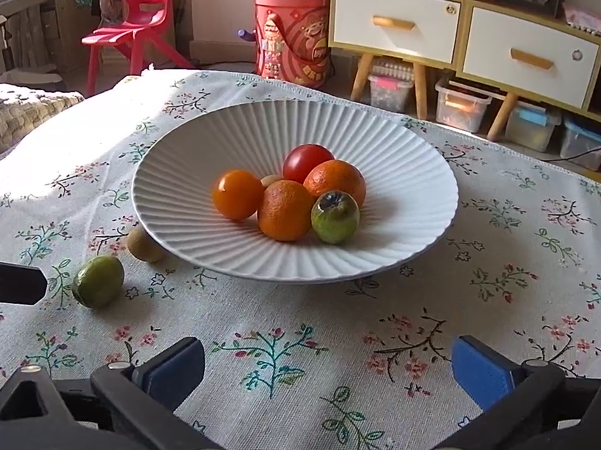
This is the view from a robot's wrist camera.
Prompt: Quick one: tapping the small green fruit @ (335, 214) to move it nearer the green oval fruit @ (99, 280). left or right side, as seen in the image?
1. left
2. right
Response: 2

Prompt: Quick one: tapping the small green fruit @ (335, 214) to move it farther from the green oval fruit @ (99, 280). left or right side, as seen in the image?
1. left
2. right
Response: 1

